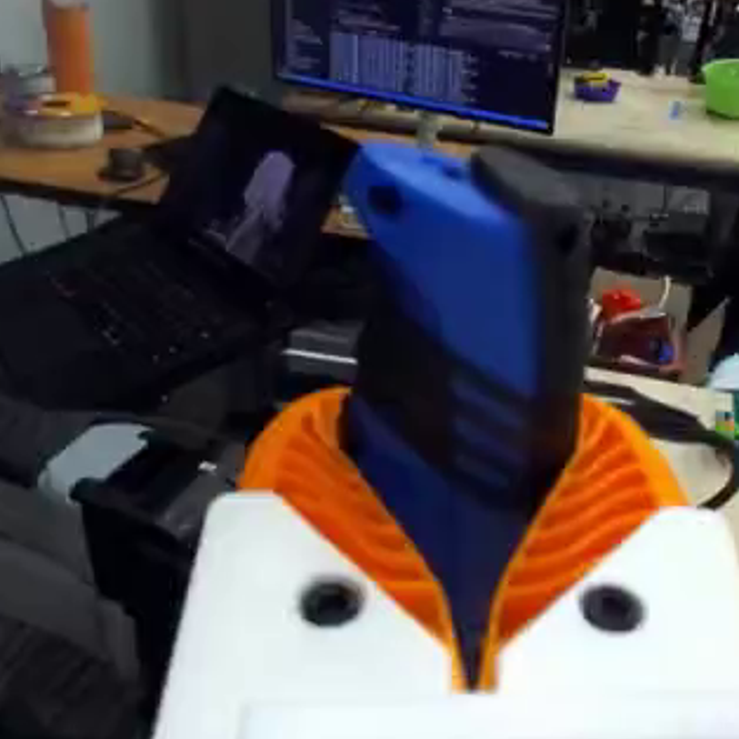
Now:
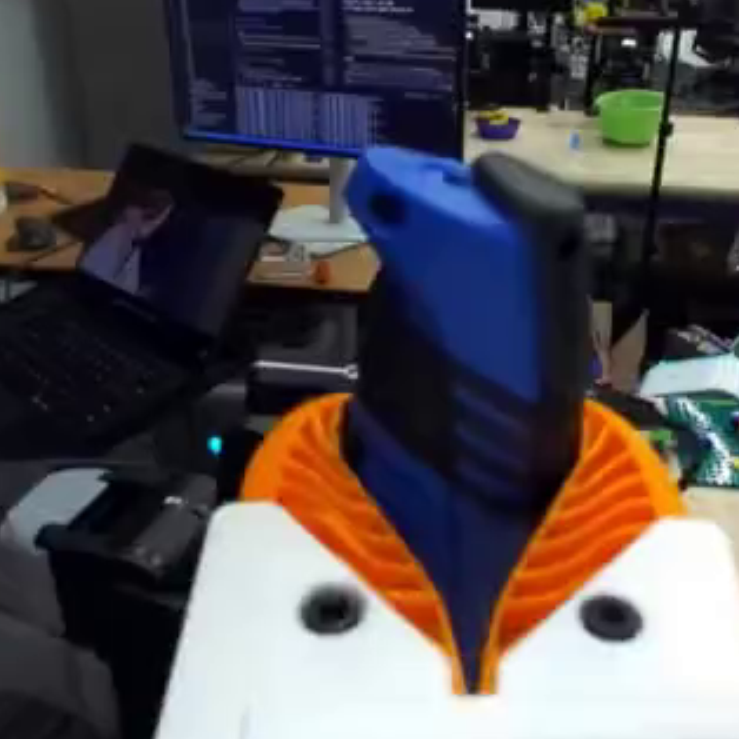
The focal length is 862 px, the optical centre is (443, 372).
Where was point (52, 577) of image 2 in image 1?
[85, 531]
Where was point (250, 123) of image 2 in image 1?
[343, 70]
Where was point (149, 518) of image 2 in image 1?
[183, 482]
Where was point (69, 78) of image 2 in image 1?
[175, 9]
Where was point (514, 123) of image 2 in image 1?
[613, 86]
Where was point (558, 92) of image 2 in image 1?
[666, 54]
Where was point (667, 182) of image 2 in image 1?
out of view
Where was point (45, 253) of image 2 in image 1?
[134, 185]
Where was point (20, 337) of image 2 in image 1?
[98, 270]
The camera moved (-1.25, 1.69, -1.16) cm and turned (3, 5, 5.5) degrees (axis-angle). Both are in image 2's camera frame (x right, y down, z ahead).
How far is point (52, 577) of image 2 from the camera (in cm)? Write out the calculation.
Match in image 1: (85, 531)
Lens distortion: small
Without the rotation = (85, 531) rotated by (-3, -5, -5.5) degrees = (9, 625)
Shift in y = 625 - 577 = 48 px
Pixels from centre = 625 - 372 = 253 px
Depth = (focal length * move down - pixels from centre * move ahead) / shift = (862 * 1.69 - 253 * (-1.16)) / 48 = (1456.78 - (-293.48)) / 48 = 1750.26 / 48 = 36.5 cm
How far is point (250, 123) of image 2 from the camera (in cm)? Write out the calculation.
Match in image 1: (343, 70)
Lens distortion: small
Without the rotation = (343, 70) rotated by (-3, -5, -5.5) degrees = (242, 130)
Shift in x = 242 - 250 = -8 px, too small to triangulate
Estimated depth: about 166.2 cm
